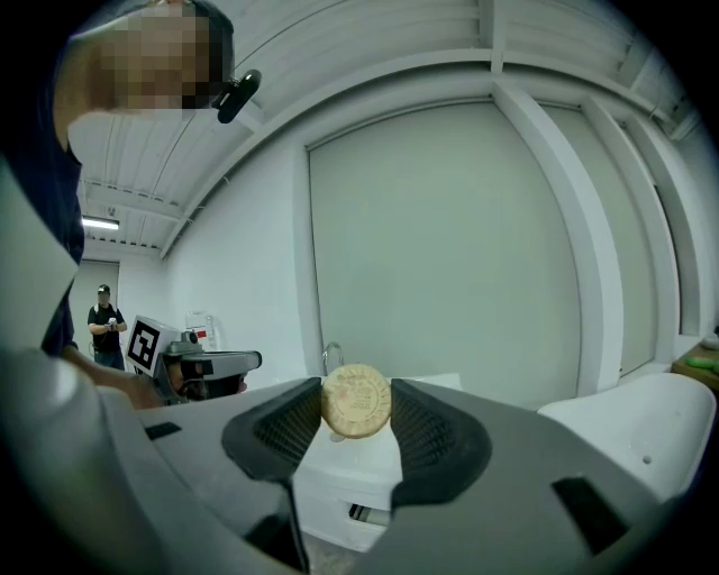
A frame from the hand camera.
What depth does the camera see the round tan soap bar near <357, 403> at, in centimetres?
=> 10.1 centimetres
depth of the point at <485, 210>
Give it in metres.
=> 0.729 metres
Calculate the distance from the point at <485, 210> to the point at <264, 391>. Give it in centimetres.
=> 107.3 centimetres
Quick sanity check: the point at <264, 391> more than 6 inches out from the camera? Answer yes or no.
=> No
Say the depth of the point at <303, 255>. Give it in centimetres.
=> 98.7 centimetres
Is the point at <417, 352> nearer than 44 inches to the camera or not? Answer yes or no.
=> Yes
